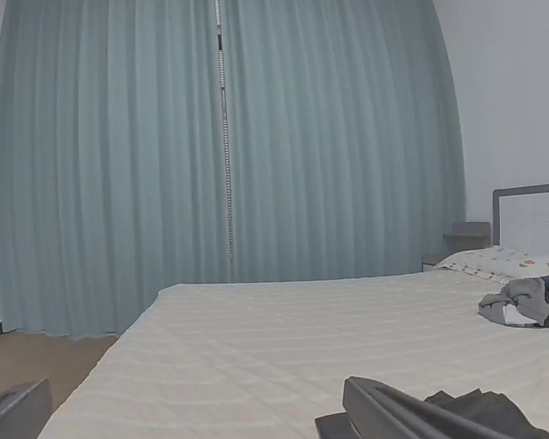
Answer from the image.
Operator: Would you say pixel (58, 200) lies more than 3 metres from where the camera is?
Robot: nope
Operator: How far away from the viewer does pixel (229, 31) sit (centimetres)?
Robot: Depth: 191 centimetres.
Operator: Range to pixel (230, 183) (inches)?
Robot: 75 inches.
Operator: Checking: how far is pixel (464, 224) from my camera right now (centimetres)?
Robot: Approximately 218 centimetres.
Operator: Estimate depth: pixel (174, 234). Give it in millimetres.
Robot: Estimated at 1849 millimetres.
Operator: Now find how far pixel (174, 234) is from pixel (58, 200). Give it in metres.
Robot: Approximately 0.80 metres.
